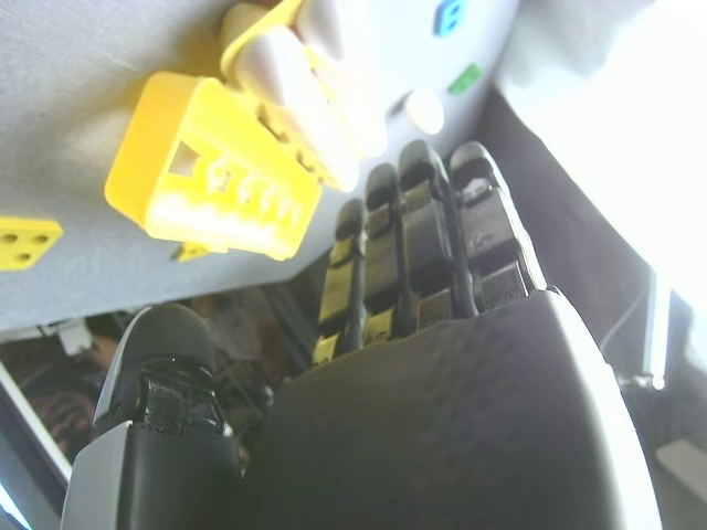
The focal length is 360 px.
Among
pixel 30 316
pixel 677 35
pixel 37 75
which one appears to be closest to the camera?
pixel 37 75

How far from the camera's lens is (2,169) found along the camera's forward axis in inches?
6.51

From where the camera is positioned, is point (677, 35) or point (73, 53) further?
point (677, 35)

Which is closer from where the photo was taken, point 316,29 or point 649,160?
point 316,29

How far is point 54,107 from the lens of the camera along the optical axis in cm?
16.0

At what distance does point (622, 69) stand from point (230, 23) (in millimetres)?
436

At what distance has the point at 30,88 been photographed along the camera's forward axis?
147 millimetres

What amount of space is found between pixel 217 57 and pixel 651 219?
51.2cm

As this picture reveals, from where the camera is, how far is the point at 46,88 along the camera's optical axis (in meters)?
0.15

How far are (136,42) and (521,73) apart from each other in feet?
1.54

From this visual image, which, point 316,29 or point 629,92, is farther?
point 629,92

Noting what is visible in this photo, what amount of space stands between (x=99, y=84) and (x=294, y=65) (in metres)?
0.09

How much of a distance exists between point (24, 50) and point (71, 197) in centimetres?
8.9

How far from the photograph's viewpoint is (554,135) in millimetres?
510

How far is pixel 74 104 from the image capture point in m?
0.17

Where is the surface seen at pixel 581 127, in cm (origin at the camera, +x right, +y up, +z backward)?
(26.9, 20.4, -47.9)

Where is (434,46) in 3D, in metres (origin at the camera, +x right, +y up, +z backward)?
(0.054, 0.223, -0.345)

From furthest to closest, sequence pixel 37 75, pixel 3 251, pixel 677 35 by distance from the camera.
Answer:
pixel 677 35 > pixel 3 251 > pixel 37 75

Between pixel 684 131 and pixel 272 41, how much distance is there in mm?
453

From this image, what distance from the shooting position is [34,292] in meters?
0.24

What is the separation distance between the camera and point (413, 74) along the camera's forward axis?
1.186 feet

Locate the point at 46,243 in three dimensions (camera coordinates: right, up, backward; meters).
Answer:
(-0.195, 0.023, -0.211)

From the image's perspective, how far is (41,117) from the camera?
0.16 m
